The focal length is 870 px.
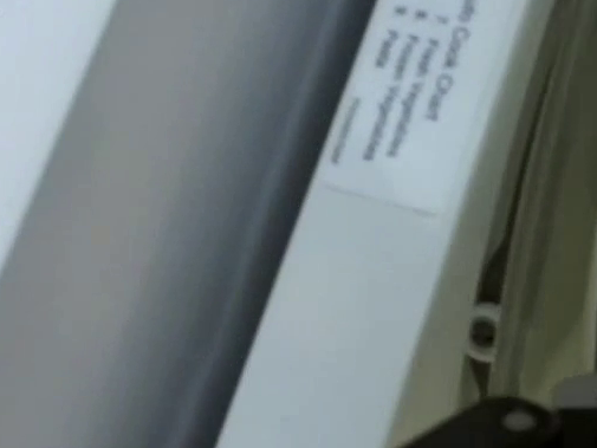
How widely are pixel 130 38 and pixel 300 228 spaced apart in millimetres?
45

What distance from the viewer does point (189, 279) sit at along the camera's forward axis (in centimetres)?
17.1

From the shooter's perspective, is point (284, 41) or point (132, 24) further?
point (284, 41)

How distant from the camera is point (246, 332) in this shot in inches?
7.47

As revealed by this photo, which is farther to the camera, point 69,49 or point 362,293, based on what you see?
point 362,293

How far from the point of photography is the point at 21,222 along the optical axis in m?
0.131

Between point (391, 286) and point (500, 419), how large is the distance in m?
0.045

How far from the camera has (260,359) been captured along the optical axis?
0.159 metres

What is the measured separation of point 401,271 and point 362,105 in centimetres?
3.4

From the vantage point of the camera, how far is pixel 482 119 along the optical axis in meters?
0.159

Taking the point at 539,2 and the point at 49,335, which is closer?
the point at 49,335

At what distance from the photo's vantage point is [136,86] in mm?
145

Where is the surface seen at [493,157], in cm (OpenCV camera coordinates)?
(3.8, -1.3, 16.8)

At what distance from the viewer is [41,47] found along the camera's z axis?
13.8 cm

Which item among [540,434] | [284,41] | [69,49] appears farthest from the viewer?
[284,41]

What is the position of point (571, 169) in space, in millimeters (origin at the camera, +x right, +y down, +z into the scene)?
(60, -12, 185)

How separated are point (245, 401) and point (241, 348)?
31mm

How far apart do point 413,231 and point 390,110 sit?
25 millimetres

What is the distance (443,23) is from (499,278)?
62mm

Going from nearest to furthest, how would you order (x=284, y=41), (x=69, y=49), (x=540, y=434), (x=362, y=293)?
(x=540, y=434) → (x=69, y=49) → (x=362, y=293) → (x=284, y=41)

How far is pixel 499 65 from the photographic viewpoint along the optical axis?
0.529 ft

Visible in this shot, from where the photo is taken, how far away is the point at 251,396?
0.519 feet

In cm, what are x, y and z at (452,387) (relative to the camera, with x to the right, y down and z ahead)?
(3.4, 3.6, 18.8)
